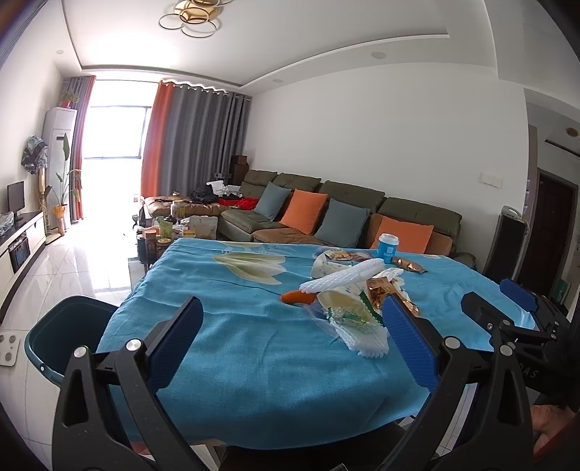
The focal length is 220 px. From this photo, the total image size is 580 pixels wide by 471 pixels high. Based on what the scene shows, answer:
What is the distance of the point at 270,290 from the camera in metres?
0.360

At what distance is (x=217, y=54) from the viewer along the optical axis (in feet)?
6.762

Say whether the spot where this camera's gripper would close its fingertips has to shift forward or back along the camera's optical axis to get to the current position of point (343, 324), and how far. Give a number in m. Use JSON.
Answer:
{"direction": "forward", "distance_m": 0.115}

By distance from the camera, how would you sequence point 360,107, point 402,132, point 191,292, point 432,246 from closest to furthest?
1. point 191,292
2. point 432,246
3. point 402,132
4. point 360,107

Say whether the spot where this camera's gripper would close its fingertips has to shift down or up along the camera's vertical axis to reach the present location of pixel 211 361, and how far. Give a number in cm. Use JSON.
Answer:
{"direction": "down", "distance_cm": 9.6}

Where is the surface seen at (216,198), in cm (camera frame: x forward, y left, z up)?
(287.8, 101.2, 47.0)

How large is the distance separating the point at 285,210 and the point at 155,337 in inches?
92.37

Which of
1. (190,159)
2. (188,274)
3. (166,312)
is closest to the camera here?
(166,312)

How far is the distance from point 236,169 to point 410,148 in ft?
9.313

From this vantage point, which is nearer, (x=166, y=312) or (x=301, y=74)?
(x=166, y=312)

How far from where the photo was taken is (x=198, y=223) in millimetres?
1192

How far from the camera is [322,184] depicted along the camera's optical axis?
7.908 feet

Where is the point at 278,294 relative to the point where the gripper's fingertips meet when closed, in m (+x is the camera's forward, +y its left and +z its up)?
(0.224, 0.021, -0.066)

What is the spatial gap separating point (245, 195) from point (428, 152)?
237.1cm

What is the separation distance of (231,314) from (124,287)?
168.7cm

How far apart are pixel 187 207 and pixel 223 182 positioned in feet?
4.818

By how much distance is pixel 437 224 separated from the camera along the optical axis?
54.62 inches

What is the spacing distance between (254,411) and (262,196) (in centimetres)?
255.5

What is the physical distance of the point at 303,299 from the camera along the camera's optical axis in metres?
0.331

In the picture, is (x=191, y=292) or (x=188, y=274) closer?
(x=191, y=292)

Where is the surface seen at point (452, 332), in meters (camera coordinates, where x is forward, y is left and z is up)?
(0.271, -0.269, -0.165)

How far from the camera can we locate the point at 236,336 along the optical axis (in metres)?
0.238

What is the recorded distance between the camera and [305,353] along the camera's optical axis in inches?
8.99

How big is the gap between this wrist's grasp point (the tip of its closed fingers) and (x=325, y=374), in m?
0.137

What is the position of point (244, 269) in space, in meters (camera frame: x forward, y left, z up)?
(0.412, 0.088, -0.069)

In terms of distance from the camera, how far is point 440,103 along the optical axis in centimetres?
138.3

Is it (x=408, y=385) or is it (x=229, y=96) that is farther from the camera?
(x=229, y=96)
